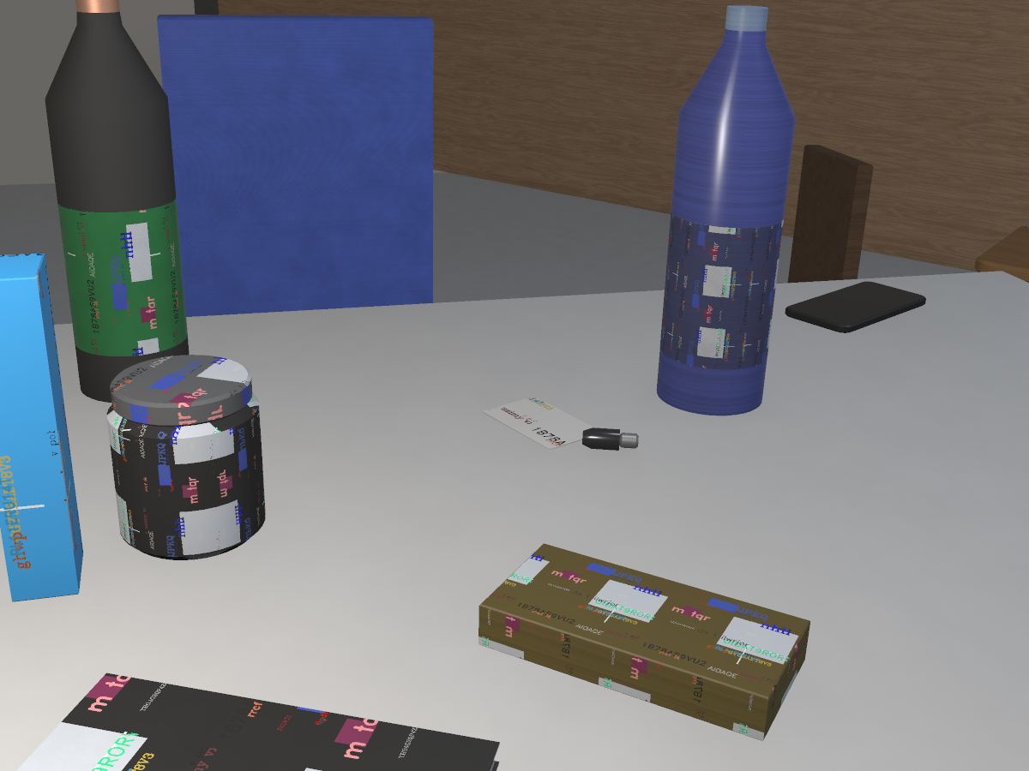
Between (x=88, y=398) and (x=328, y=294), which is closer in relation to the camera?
(x=88, y=398)

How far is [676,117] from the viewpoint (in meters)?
4.589

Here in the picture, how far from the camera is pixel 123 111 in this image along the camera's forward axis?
844 mm

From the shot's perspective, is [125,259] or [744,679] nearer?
[744,679]

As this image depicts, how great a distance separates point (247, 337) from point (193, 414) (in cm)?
40.9

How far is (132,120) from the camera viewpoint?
33.47 inches

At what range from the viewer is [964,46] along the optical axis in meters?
3.882

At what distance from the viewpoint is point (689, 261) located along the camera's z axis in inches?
35.42

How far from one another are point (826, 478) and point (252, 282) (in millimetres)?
1646

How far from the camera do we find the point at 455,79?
517.5cm

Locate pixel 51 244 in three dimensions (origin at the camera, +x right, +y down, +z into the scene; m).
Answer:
(-1.622, -0.494, 4.063)

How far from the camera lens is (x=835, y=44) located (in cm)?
413.3

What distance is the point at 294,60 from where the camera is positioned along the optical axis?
2146mm

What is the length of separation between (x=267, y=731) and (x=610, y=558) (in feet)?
0.842

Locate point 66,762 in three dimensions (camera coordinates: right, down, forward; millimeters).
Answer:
(-201, 169, 521)

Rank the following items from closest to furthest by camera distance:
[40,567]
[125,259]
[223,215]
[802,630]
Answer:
[802,630], [40,567], [125,259], [223,215]

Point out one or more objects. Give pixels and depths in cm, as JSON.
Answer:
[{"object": "box", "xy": [34, 441], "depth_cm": 62.8}, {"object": "phone", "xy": [855, 307], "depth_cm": 118.2}]

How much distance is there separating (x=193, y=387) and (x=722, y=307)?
41.5cm
